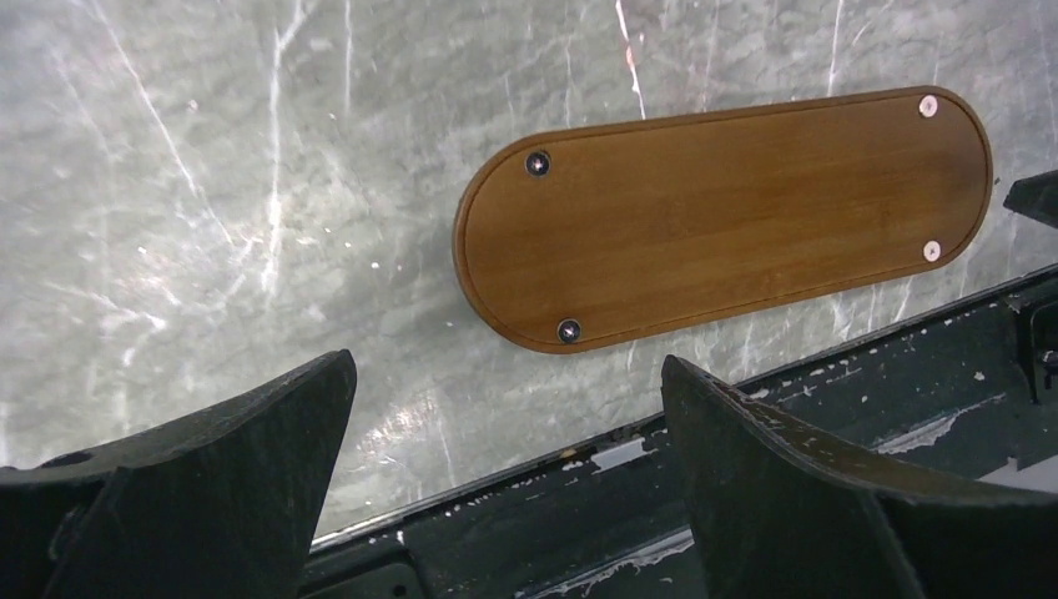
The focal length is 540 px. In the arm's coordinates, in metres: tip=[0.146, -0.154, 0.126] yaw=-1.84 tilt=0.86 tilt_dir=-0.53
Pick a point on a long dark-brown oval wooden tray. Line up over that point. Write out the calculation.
Long dark-brown oval wooden tray: pixel (695, 219)
Spot straight below the gripper: (446, 323)
Offset right in the image ≈ 0.115 m
Offset up in the image ≈ 0.053 m
Image right, in the arm's axes = (cos(yaw), sin(yaw)) = (cos(-1.84), sin(-1.84)) = (-0.266, -0.964)
Image up, in the arm's axes = (-sin(yaw), cos(yaw)) = (0.964, -0.266)
Move = offset right × image right + offset up × image up = 0.115 × (-0.266, -0.964) + 0.053 × (0.964, -0.266) = (0.021, -0.125) m
Goal = tip + move = (0.146, -0.154) + (0.021, -0.125) = (0.167, -0.279) m
Length of the move = √(0.021² + (-0.125)²) = 0.127 m
Lined up before moving (within 0.02 m)? 0.127 ≥ 0.02, so no
